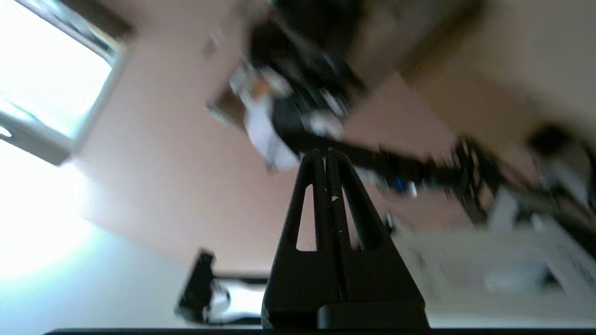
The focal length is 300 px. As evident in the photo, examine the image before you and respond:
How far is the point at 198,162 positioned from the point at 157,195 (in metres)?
0.322

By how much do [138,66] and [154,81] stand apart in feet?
0.279

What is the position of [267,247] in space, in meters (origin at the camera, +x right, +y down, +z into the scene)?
(-0.196, 0.495, 1.889)

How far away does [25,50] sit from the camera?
1.252 metres

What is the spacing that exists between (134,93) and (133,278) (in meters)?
1.122

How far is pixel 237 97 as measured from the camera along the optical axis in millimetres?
1351

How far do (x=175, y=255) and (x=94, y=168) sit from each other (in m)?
0.687

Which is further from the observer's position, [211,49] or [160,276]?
[160,276]

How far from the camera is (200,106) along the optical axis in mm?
1441

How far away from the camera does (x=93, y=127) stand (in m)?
1.449

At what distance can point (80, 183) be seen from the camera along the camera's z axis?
1.586 metres

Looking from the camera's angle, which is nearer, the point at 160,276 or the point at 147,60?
the point at 147,60

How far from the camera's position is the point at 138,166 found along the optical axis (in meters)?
1.570

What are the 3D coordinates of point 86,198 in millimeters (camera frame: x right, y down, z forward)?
(-1165, 164, 1632)

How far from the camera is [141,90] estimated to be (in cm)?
138.8

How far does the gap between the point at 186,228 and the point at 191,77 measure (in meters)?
0.891

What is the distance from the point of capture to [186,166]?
1.588 m

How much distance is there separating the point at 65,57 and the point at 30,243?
1021 millimetres

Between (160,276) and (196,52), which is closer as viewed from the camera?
(196,52)

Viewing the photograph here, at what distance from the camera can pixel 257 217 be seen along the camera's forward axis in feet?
5.816

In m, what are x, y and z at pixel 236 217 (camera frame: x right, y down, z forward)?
(-0.369, 0.282, 1.764)
